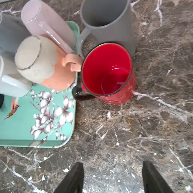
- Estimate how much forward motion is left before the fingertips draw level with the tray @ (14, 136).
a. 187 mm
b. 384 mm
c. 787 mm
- a. 187 mm
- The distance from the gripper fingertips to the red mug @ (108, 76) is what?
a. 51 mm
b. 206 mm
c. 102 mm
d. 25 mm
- b. 206 mm
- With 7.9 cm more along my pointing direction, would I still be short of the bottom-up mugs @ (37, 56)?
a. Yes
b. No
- a. Yes
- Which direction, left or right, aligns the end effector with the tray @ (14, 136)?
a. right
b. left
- b. left
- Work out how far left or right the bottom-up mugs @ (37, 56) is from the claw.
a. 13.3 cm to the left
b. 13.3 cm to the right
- a. 13.3 cm to the left
